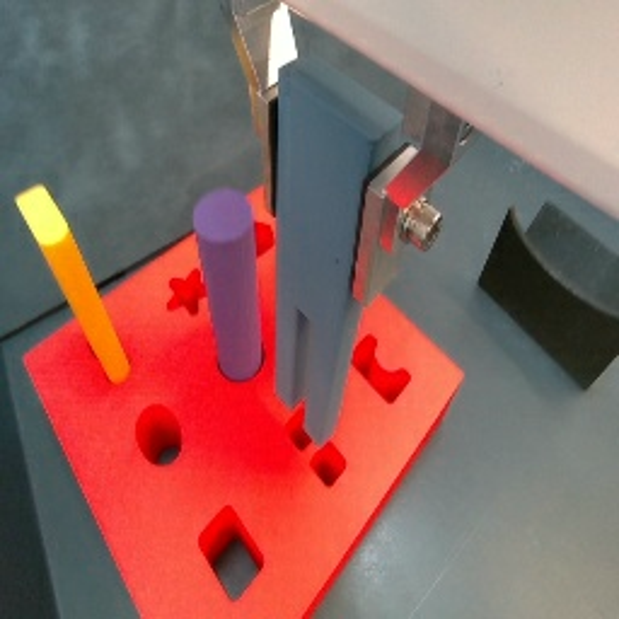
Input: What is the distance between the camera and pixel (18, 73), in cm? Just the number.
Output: 33.2
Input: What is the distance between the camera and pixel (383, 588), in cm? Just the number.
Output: 25.3
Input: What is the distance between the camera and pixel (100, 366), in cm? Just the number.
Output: 27.1
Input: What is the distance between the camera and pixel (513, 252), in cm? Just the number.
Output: 34.6
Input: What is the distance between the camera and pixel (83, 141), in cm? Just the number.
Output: 35.7
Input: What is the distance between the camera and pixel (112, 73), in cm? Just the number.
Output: 36.4
